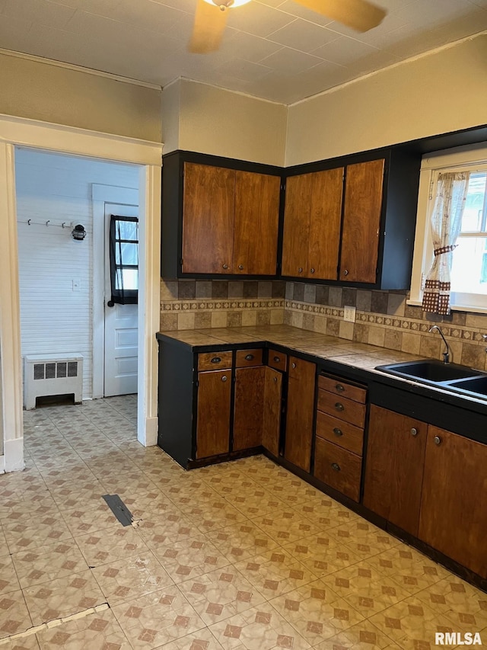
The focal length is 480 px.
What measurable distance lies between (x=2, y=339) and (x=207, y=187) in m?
1.74

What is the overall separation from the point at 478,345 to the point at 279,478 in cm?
154

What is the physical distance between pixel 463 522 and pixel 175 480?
177 centimetres

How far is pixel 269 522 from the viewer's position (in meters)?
2.71

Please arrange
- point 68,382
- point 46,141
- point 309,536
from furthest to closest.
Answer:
1. point 68,382
2. point 46,141
3. point 309,536

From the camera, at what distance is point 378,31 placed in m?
2.48

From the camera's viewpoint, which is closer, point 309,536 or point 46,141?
point 309,536

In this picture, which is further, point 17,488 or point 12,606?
point 17,488

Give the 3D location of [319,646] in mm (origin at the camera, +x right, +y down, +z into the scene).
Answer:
(297, 1258, 1860)

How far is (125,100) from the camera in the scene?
3387 mm

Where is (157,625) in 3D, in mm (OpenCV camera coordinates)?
(-351, 1219, 1932)

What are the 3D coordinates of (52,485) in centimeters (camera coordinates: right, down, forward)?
(-123, 103, 305)

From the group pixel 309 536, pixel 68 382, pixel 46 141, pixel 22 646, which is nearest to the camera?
pixel 22 646

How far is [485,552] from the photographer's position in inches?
84.6

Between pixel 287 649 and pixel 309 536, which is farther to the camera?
pixel 309 536

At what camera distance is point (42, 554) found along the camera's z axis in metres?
2.36

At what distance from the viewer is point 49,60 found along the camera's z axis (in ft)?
9.98

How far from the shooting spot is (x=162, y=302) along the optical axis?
370 centimetres

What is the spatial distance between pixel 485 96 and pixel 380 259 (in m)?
1.01

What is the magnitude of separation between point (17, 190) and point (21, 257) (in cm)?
60

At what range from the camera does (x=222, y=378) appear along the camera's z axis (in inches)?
132

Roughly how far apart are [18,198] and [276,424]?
3106 mm

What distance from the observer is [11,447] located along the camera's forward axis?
10.5 feet
